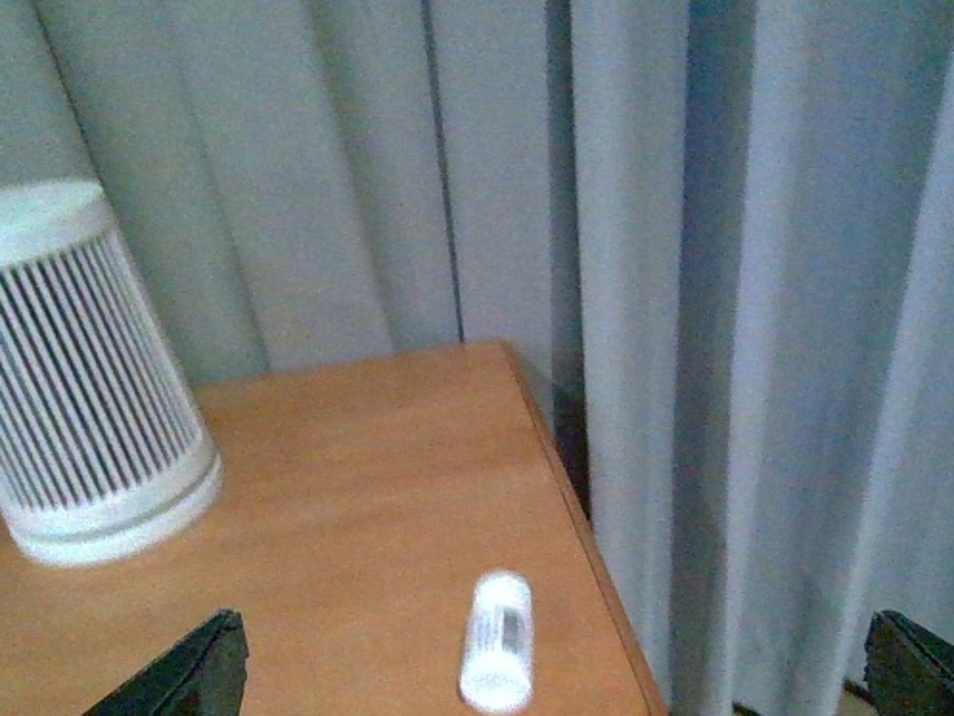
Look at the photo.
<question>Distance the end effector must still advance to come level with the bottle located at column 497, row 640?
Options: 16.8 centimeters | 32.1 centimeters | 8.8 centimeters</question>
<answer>16.8 centimeters</answer>
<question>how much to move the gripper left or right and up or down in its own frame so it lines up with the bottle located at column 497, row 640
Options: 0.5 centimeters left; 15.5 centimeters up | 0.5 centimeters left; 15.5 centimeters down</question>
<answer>0.5 centimeters left; 15.5 centimeters down</answer>
